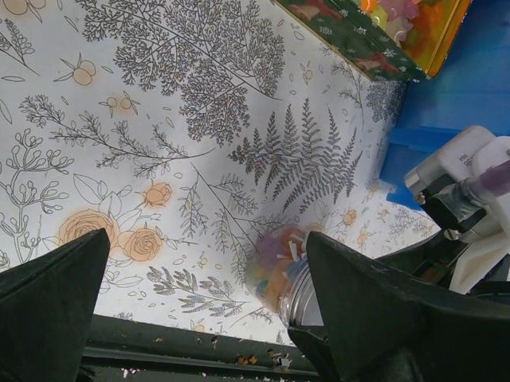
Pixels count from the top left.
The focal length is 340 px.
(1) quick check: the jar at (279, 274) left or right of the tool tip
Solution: right
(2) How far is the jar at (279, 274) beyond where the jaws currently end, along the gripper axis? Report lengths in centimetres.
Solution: 5
